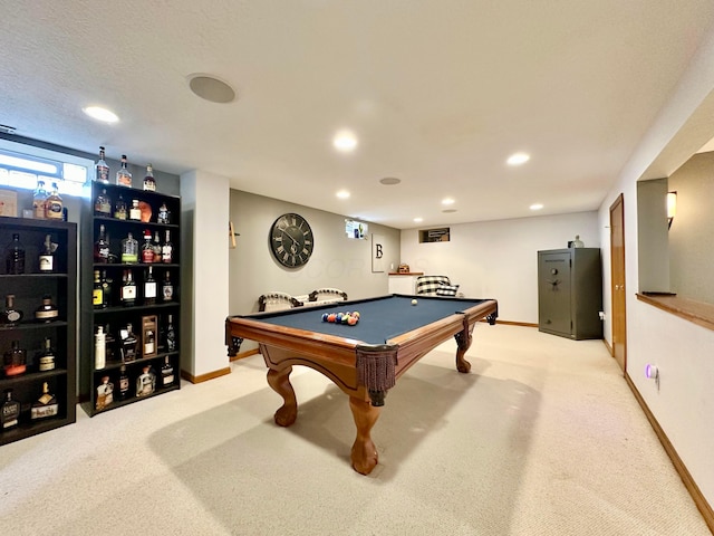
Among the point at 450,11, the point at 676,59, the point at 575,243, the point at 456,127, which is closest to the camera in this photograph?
the point at 450,11

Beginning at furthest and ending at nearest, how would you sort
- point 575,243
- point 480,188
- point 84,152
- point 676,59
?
point 575,243 → point 480,188 → point 84,152 → point 676,59

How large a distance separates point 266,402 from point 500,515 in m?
1.88

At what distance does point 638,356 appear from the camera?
252 centimetres

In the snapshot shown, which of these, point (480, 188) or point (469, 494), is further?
point (480, 188)

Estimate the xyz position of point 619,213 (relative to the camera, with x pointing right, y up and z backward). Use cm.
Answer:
(287, 59, -312)

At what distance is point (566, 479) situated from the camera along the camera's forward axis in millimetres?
1559

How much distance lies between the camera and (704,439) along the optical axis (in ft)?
4.52

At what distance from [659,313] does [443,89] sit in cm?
214

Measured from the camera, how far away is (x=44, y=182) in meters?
2.31

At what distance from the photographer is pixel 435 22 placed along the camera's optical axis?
1.19 metres

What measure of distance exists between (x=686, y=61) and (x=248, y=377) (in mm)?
3952

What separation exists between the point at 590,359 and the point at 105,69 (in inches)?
204

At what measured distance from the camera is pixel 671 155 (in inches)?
75.5

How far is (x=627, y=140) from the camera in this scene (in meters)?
2.28

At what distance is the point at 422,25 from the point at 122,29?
4.20 feet

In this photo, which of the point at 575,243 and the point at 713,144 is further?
the point at 575,243

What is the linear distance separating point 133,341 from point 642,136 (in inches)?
179

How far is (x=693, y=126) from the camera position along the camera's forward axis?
1555mm

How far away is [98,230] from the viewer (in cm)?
251

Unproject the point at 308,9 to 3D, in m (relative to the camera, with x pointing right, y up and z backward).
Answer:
(-0.19, 1.01, -1.12)

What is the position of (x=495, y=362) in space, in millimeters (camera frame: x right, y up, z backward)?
(1722, -1169, -3549)
